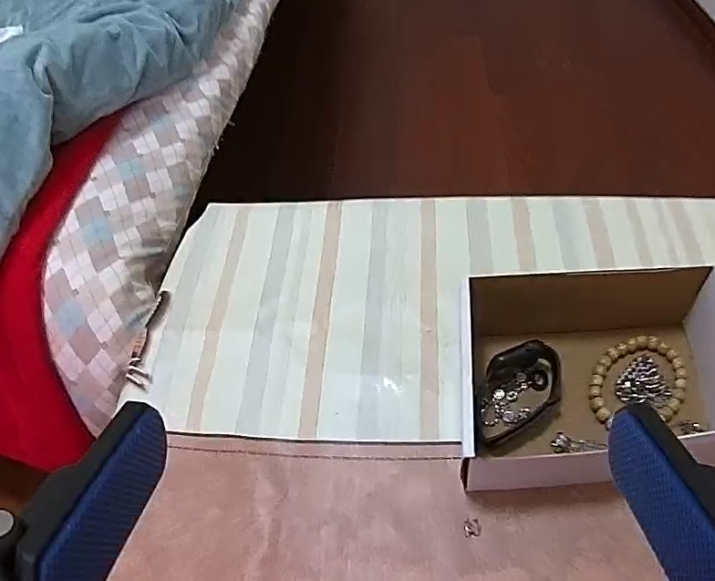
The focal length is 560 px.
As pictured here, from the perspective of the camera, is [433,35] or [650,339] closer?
[650,339]

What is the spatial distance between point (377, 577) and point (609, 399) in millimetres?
194

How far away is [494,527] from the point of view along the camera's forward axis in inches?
12.55

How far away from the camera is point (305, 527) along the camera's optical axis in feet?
1.102

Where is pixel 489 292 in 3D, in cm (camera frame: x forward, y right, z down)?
(35.7, 8.5, 0.2)

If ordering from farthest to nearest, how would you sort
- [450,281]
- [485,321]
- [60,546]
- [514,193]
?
1. [514,193]
2. [450,281]
3. [485,321]
4. [60,546]

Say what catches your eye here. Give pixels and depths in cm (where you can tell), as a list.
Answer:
- wooden bead bracelet (606, 370)
- blue quilt (17, 54): 44.2 cm
- small ring (470, 525)
- black dish (519, 379): 37.1 cm

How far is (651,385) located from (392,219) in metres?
0.254

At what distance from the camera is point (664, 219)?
0.437 m

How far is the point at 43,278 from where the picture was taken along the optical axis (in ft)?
1.479

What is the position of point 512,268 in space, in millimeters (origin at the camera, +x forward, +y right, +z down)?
(432, 123, -16)

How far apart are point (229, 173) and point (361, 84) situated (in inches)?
16.97

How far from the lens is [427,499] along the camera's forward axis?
337mm

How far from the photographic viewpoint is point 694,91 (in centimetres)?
122.2

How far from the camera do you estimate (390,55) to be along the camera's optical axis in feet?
4.748

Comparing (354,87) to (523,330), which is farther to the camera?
(354,87)

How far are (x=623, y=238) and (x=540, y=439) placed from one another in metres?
0.195

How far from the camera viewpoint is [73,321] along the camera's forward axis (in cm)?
45.6
